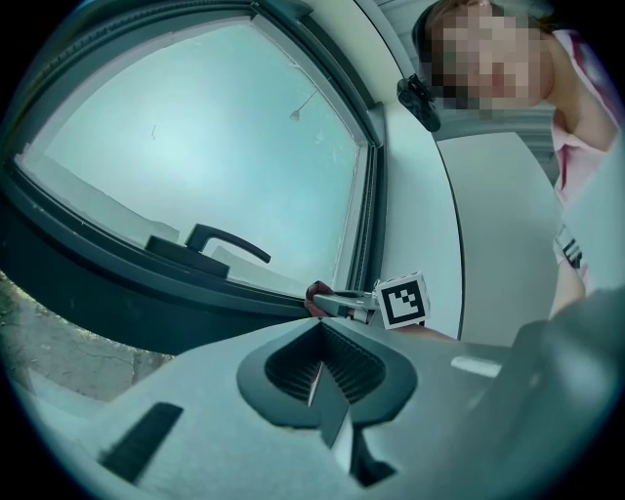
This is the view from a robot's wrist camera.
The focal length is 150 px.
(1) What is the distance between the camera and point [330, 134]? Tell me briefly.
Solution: Looks like 47.8 cm.
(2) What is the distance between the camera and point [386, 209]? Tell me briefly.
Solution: Looks like 53.6 cm.
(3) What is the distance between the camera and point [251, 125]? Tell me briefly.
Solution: Looks like 25.4 cm.
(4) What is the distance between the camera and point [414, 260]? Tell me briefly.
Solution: Looks like 41.8 cm.
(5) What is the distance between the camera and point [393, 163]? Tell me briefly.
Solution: Looks like 60.6 cm.
